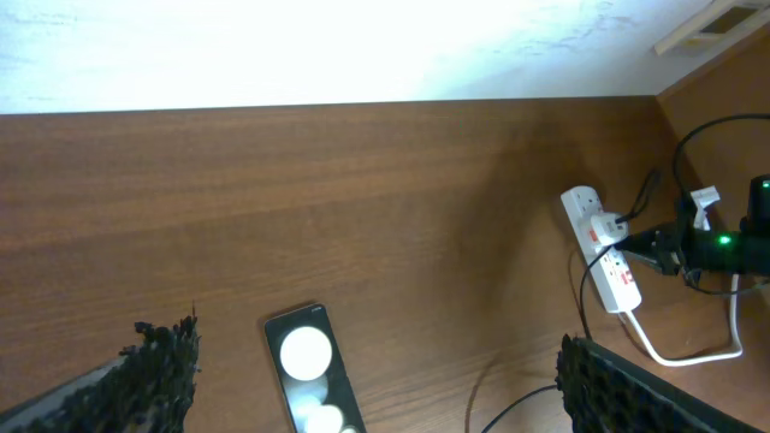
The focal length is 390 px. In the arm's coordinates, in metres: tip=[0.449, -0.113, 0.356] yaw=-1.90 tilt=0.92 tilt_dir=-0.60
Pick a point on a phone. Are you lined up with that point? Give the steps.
Phone: at (319, 397)
Going straight down, the gripper lands at: (268, 380)
Gap right in the picture ≈ 0.055 m
Gap up in the picture ≈ -0.016 m
Picture right, in the arm's axes = (cos(yaw), sin(yaw)) = (cos(-1.90), sin(-1.90)) = (-0.323, -0.946)
Picture up, in the arm's axes = (-sin(yaw), cos(yaw)) = (0.946, -0.323)
Move = gap right * picture right + gap up * picture up = 0.055 * (-0.323, -0.946) + (-0.016) * (0.946, -0.323) = (-0.033, -0.047) m
Goal = tip + move = (0.449, -0.113) + (-0.033, -0.047) = (0.416, -0.160) m
Distance to move = sqrt((-0.033)^2 + (-0.047)^2) = 0.057 m
Lined up (within 0.02 m)? 0.057 >= 0.02, so no
